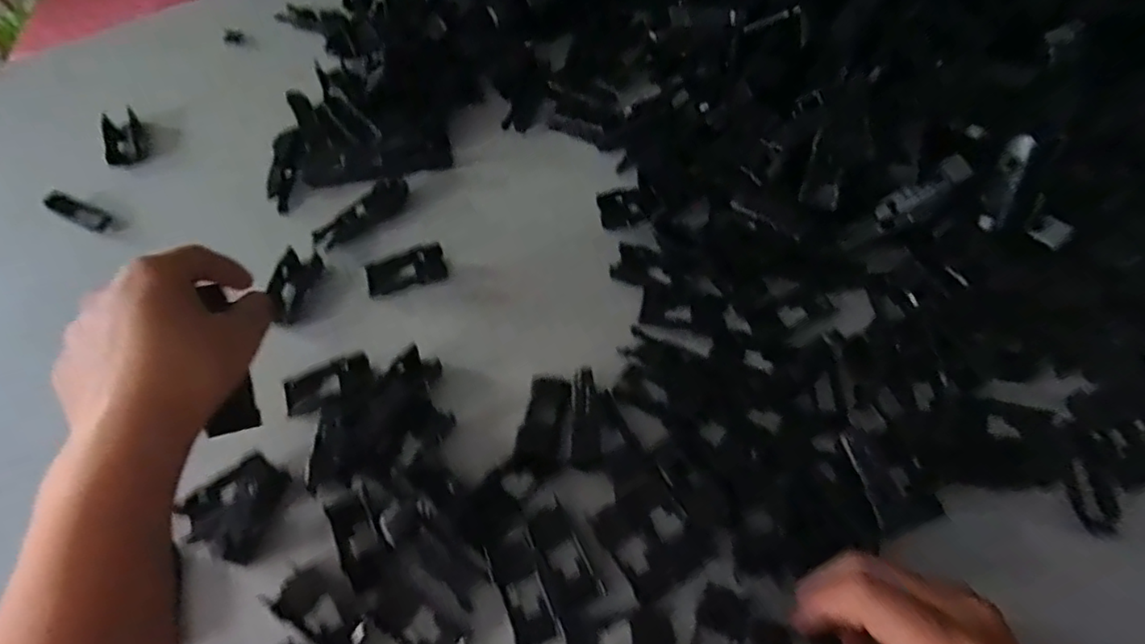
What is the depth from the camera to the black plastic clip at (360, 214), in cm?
42.9
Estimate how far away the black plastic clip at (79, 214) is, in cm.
44.6
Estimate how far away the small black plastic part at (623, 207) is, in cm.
41.2
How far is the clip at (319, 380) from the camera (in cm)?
36.6
